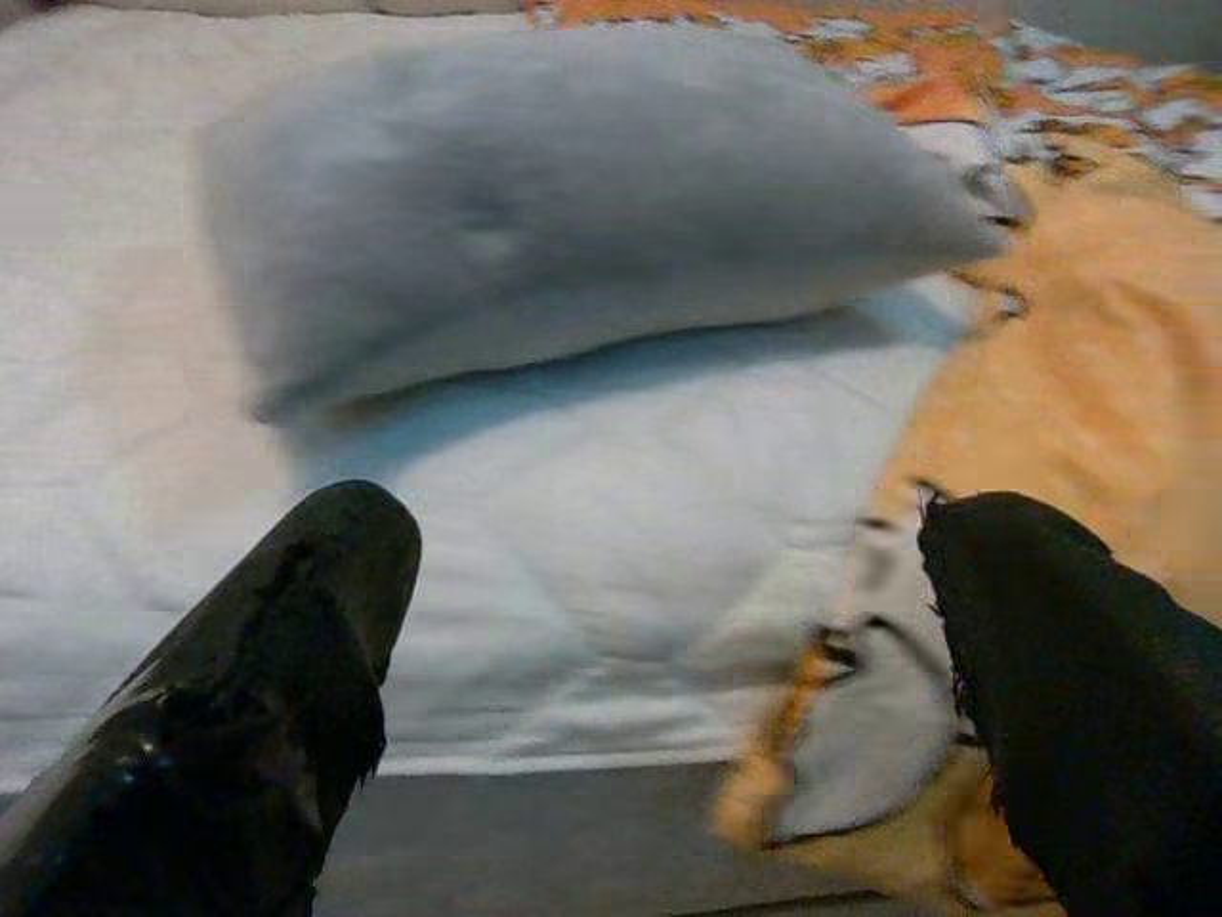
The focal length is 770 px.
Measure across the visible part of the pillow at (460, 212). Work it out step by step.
Actual span ≈ 33.3 cm
Endpoints: (220, 262), (892, 125)
Apparent span = sqrt((892 - 220)^2 + (262 - 125)^2) = 686 px
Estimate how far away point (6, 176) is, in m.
0.60
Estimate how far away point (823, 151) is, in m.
0.37
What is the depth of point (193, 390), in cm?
39.2
